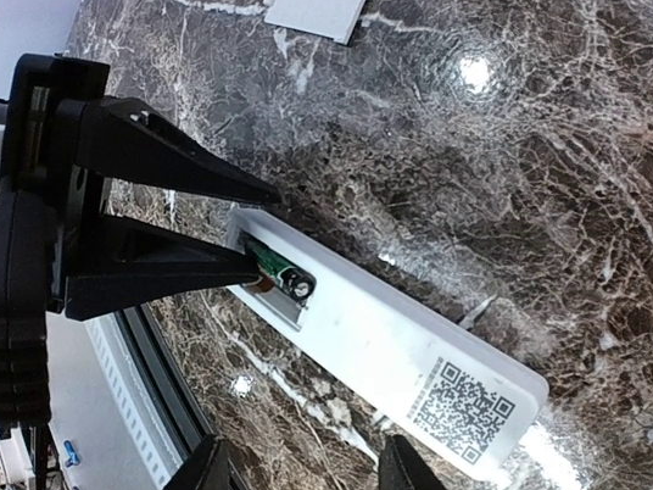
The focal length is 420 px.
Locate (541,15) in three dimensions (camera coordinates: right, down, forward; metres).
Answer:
(0.073, -0.077, 0.114)

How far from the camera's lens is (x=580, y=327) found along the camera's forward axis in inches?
4.39

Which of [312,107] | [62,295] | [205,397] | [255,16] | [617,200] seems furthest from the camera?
[205,397]

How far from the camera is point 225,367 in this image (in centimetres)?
22.2

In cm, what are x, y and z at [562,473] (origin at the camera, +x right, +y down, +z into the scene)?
(8.1, 7.7, 11.2)

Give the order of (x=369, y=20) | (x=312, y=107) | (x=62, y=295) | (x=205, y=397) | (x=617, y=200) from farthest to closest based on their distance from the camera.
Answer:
(x=205, y=397) → (x=312, y=107) → (x=369, y=20) → (x=62, y=295) → (x=617, y=200)

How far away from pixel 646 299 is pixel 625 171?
0.125 ft

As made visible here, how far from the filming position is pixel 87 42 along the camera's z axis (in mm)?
402

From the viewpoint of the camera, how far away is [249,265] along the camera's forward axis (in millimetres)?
170

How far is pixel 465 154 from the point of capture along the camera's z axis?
5.34 inches

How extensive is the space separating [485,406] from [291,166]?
5.07 inches

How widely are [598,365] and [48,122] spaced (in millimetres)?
191

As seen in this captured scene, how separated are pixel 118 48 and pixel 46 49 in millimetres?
304

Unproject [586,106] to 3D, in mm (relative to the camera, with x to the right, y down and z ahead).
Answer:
(81, -42, 108)

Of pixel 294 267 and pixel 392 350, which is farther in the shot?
pixel 294 267

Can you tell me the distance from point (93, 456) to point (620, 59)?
1.859ft

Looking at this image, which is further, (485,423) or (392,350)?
(392,350)

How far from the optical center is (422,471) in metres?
0.075

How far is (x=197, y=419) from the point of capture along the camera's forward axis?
0.802 feet

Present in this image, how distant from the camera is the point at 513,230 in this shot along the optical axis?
0.126m

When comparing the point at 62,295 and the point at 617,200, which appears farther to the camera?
the point at 62,295

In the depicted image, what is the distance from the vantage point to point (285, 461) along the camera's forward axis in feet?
0.638

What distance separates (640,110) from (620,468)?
0.366ft
